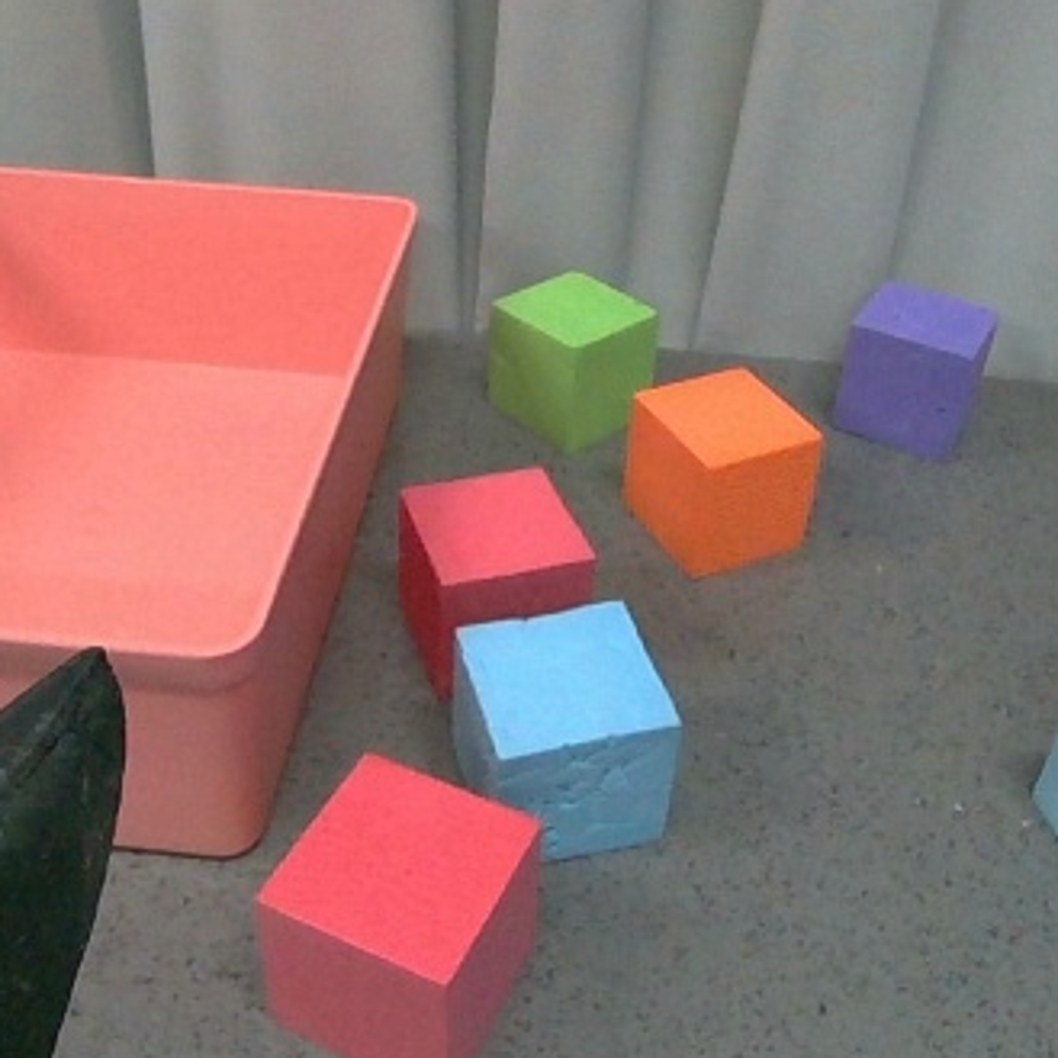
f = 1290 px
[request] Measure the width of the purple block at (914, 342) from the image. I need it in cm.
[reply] roughly 6.3 centimeters
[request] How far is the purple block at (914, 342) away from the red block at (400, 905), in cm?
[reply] Approximately 39.8 centimeters.
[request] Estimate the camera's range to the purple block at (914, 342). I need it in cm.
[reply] Approximately 62.1 centimeters.
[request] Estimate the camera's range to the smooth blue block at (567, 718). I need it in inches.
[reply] I'd estimate 15.9 inches.
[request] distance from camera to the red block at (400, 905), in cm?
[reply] The red block at (400, 905) sits about 34.1 centimeters away.
